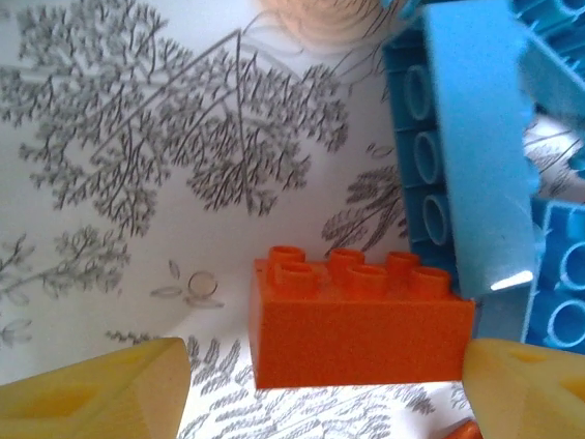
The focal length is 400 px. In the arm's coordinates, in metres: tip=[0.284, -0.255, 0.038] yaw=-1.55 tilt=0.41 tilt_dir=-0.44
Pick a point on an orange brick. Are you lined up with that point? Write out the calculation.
Orange brick: at (357, 320)
Going straight down, the gripper lands at: (342, 354)
Error right in the picture ≈ 0.001 m
Error up in the picture ≈ 0.010 m
Picture right, in the arm's axes = (cos(yaw), sin(yaw)) = (cos(-1.55), sin(-1.55)) = (0.021, -1.000)
Picture up, in the arm's axes = (-sin(yaw), cos(yaw)) = (1.000, 0.021)
Move = error right · picture right + error up · picture up = 0.001 · (0.021, -1.000) + 0.010 · (1.000, 0.021) = (0.010, -0.001) m
Goal = tip + move = (0.284, -0.255) + (0.010, -0.001) = (0.294, -0.256) m
Distance to move = √(0.010² + (-0.001)²) = 0.010 m
Lined up (within 0.02 m)? 0.010 < 0.02, so yes
